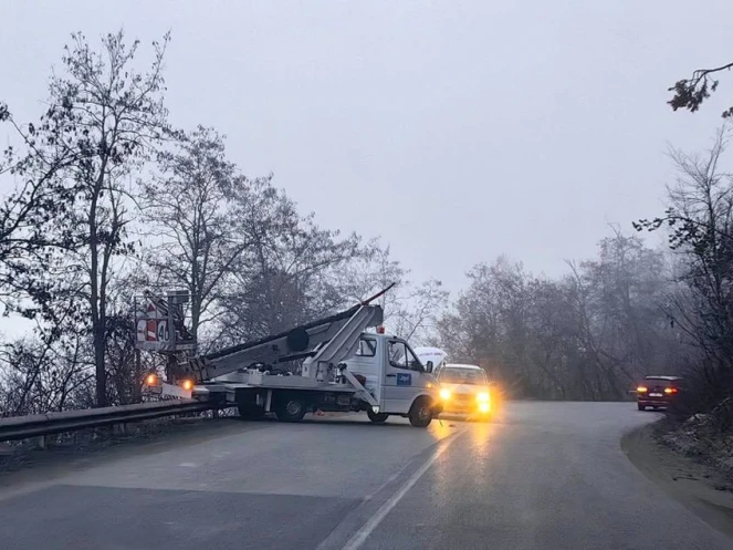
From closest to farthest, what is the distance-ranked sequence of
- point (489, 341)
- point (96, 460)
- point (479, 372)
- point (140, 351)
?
1. point (96, 460)
2. point (140, 351)
3. point (479, 372)
4. point (489, 341)

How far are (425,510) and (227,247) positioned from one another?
928 inches

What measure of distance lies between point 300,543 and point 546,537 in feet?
7.96

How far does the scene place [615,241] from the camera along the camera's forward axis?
7759 cm

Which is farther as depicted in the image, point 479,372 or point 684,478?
point 479,372

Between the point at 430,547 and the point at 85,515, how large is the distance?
3734 millimetres

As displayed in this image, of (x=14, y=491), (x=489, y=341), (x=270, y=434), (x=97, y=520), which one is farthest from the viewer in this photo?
(x=489, y=341)

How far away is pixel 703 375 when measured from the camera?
24157 millimetres

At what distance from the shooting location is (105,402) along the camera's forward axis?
2224 cm

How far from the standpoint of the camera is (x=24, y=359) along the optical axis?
18436mm

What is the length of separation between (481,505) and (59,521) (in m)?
4.70

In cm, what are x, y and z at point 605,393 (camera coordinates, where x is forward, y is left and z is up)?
(6252, -1674, -829)

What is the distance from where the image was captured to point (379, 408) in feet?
79.2

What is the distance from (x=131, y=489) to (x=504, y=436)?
38.8ft

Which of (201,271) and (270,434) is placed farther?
(201,271)

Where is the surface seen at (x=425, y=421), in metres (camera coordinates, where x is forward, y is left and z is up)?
(24.40, -1.60, -4.00)

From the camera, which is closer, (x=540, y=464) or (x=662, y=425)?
(x=540, y=464)

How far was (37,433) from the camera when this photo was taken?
14292 mm

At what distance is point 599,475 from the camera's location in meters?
14.1

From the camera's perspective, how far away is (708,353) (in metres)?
24.6

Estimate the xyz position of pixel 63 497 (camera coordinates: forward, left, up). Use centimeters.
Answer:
(1047, 357, -262)

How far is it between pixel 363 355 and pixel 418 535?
52.1ft

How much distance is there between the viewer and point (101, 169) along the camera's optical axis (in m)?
20.9
